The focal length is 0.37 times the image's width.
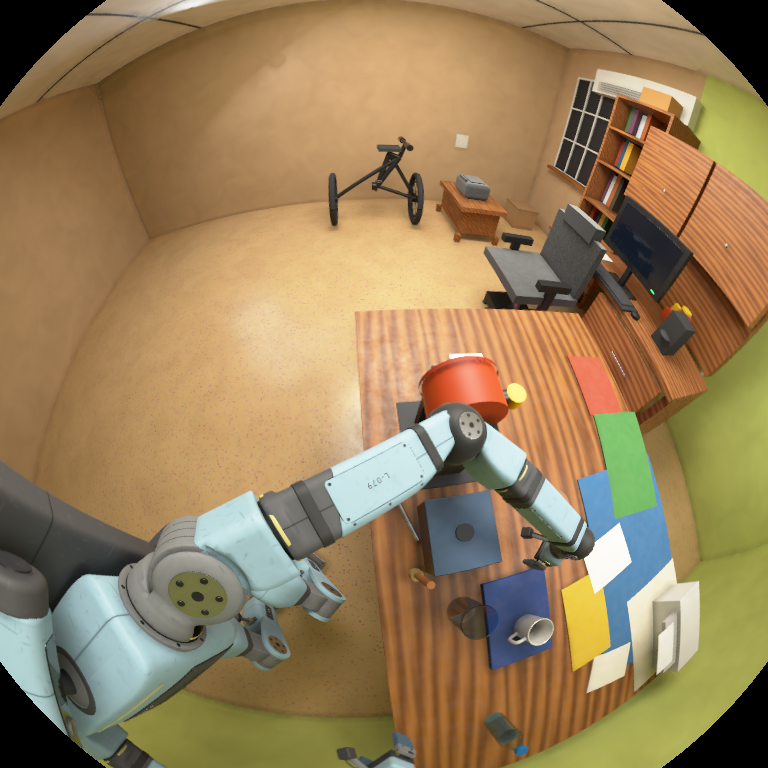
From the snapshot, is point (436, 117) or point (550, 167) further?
point (550, 167)

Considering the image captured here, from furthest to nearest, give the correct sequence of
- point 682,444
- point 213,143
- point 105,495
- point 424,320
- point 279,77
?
point 213,143 > point 279,77 > point 682,444 > point 105,495 > point 424,320

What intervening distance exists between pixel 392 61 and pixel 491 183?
228.2 centimetres

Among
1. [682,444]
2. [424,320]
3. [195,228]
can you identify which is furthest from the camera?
[195,228]

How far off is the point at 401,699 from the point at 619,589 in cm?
81.4

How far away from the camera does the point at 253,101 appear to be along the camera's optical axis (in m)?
1.972

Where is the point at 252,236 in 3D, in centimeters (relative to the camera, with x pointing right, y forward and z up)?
(-160.8, 291.8, 180.4)

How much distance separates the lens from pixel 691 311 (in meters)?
1.207

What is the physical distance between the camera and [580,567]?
2.136 feet

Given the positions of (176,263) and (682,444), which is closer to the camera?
(682,444)

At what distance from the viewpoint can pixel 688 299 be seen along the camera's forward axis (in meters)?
1.214

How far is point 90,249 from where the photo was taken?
194.6 centimetres

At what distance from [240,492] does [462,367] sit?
4.885 ft

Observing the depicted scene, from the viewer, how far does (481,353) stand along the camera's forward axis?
1.087m

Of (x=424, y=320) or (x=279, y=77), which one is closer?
(x=424, y=320)

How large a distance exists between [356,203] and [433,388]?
380.5cm

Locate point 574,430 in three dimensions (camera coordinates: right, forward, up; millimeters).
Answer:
(733, 921, -179)

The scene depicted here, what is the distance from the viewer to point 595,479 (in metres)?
0.807

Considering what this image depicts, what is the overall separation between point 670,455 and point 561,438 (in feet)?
6.855

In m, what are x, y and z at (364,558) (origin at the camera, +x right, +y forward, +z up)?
(-0.102, 1.301, -0.913)

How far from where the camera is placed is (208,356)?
1.945 m

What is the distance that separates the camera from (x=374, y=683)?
0.900 metres

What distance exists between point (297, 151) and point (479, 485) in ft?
13.442
